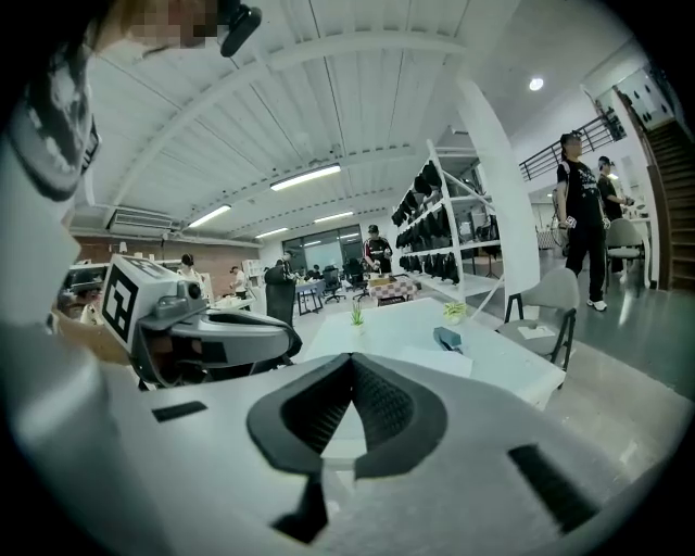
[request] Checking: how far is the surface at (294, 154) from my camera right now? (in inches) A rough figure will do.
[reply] 90in.
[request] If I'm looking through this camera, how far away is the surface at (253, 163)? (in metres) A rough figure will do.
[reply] Maybe 2.19m.
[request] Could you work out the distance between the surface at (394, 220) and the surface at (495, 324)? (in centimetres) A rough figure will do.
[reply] 238cm or so.
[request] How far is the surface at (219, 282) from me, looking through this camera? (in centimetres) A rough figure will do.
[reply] Estimated at 385cm.
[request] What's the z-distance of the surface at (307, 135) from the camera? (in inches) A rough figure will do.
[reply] Around 76in.
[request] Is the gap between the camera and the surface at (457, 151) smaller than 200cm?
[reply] Yes.
